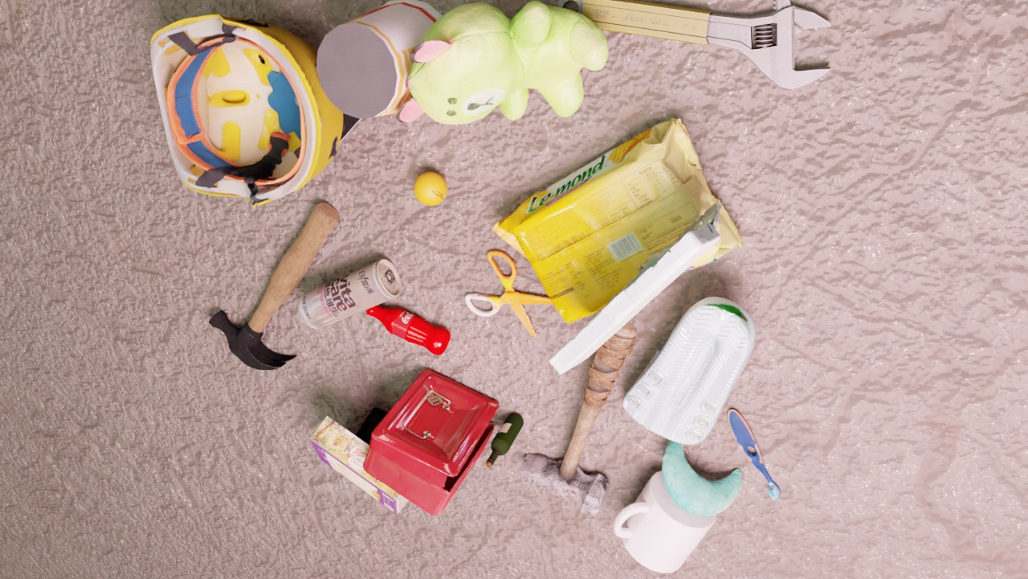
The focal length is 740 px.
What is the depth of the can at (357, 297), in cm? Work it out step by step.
Opposite edges: (300, 318), (398, 273)
Actual span across the line of sight ≈ 14.3 cm
Apparent span = √((398 − 300)² + (318 − 273)²) = 108 px
Distance = focal length × actual span / apparent span = 740 × 14.3 / 108 = 98.0 cm
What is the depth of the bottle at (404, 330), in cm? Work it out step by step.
Opposite edges: (368, 309), (447, 347)
Actual span across the line of sight ≈ 11.7 cm
Apparent span = √((447 − 368)² + (347 − 309)²) = 88 px
Distance = focal length × actual span / apparent span = 740 × 11.7 / 88 = 98.4 cm
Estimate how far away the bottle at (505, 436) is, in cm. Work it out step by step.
Opposite edges: (520, 414), (487, 466)
Actual span across the line of sight ≈ 8.1 cm
Apparent span = √((520 − 487)² + (466 − 414)²) = 62 px
Distance = focal length × actual span / apparent span = 740 × 8.1 / 62 = 96.7 cm
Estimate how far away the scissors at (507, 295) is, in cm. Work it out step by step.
Opposite edges: (464, 298), (536, 333)
Actual span across the line of sight ≈ 10.1 cm
Apparent span = √((536 − 464)² + (333 − 298)²) = 80 px
Distance = focal length × actual span / apparent span = 740 × 10.1 / 80 = 93.4 cm
